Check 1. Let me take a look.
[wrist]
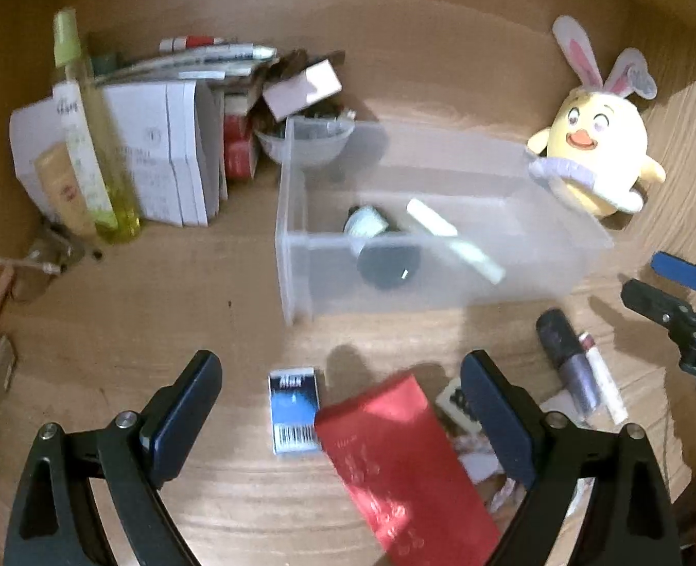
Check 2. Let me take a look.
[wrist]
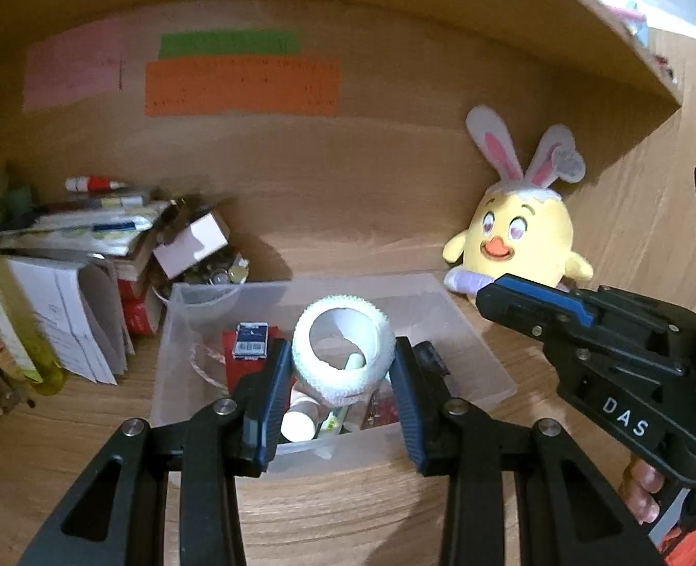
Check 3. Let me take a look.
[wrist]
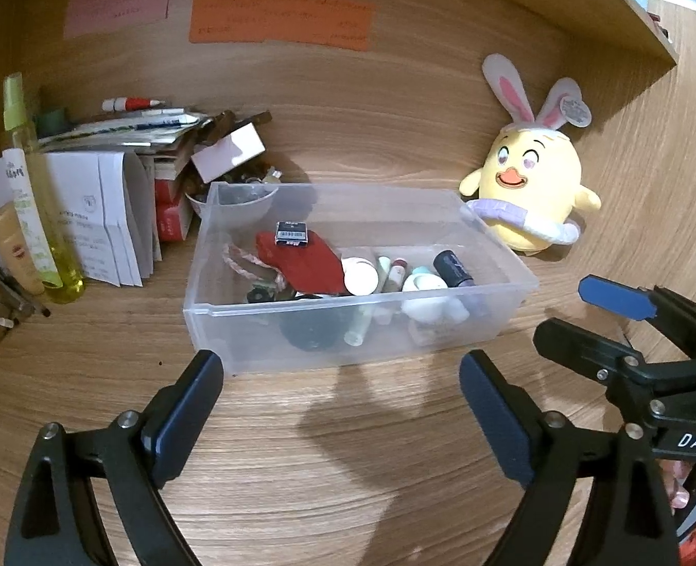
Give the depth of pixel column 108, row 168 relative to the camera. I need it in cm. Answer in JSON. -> {"result_cm": 17.7}
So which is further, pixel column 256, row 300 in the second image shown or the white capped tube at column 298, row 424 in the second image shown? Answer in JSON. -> {"result": "pixel column 256, row 300 in the second image shown"}
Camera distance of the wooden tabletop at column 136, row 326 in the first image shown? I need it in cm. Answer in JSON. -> {"result_cm": 18.9}
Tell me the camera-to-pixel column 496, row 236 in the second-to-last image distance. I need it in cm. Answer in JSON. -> {"result_cm": 34.6}
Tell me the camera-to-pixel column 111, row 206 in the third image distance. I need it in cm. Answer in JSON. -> {"result_cm": 19.5}
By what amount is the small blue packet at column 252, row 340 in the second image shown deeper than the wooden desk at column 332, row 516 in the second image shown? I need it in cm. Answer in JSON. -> {"result_cm": 7.4}
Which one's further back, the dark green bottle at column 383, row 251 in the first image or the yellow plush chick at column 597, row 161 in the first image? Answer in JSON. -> {"result": "yellow plush chick"}
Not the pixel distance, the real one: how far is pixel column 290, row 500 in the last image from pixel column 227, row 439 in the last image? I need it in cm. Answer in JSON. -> {"result_cm": 5.6}
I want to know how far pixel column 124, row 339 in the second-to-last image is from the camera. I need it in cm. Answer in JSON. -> {"result_cm": 25.6}
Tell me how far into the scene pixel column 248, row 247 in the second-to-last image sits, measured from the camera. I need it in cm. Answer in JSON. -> {"result_cm": 37.2}
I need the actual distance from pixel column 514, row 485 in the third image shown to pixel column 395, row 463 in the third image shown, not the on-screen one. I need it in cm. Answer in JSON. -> {"result_cm": 9.2}
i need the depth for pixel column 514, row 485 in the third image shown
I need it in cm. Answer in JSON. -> {"result_cm": 16.6}
